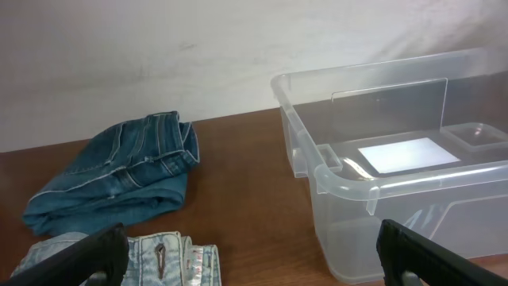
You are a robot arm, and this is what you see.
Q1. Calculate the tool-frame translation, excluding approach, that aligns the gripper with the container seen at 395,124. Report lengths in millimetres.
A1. right 244 millimetres, then down 94 millimetres

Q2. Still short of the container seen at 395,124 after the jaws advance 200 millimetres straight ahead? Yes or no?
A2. yes

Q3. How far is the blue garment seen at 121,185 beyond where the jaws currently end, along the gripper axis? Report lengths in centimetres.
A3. 21.1 centimetres

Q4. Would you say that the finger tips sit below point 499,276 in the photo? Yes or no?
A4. no

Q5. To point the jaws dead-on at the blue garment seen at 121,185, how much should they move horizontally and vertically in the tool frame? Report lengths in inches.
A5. left 7.0 inches, then down 5.0 inches

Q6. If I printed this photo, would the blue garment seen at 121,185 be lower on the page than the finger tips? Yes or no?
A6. no

